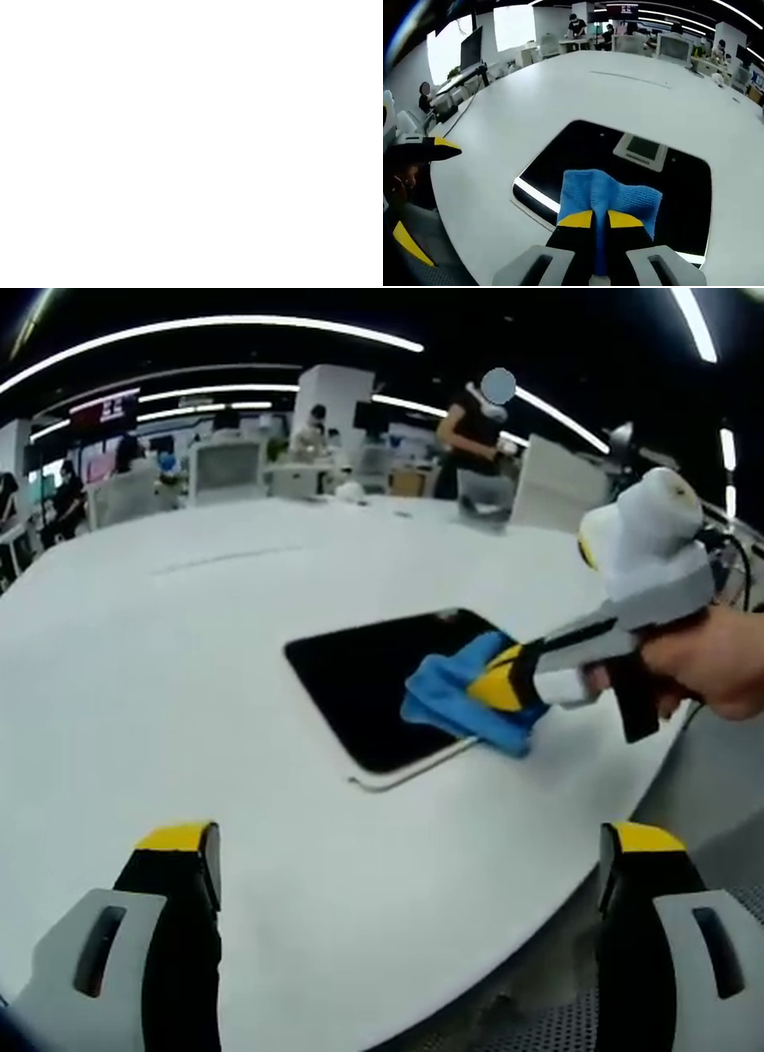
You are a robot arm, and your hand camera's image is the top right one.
> So how far away from us is the point at (532, 39) in this picture?
~343.7 centimeters.
> Is the point at (642, 189) located more distant from the camera compared to the point at (547, 182)?
No.
> Estimate depth: the cleaning cloth at (610, 194).
~11.3 centimeters.
